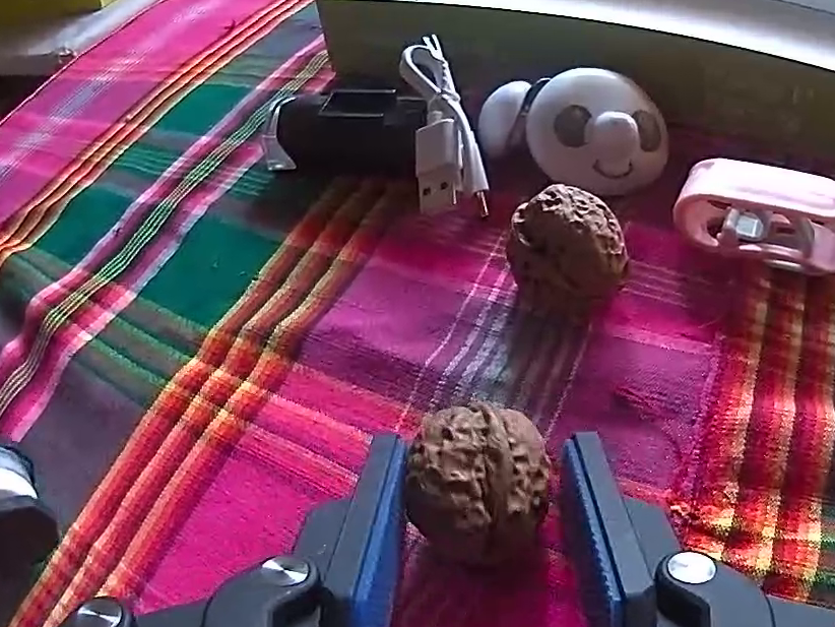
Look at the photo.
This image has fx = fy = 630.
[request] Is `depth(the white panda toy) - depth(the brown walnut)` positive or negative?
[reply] positive
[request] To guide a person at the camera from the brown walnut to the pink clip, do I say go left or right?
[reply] right
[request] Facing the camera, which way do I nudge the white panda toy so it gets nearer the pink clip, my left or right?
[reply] left
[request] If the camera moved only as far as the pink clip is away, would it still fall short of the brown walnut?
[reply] no
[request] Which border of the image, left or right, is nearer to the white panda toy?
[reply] right
